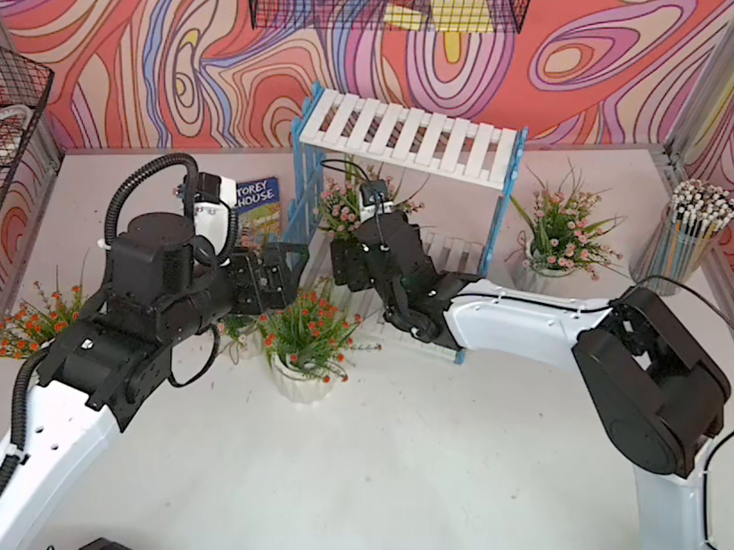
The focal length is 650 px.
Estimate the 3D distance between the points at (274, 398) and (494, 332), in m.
0.395
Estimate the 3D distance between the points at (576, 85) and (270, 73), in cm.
54.6
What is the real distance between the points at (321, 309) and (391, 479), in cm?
24.2
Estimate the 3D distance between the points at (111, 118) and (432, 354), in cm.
71.9
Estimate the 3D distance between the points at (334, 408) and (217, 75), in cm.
60.1
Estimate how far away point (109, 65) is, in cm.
112.4
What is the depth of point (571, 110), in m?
1.209
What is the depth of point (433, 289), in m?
0.734
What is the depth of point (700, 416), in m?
0.525
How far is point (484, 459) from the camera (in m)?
0.865
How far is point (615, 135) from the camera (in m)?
1.264
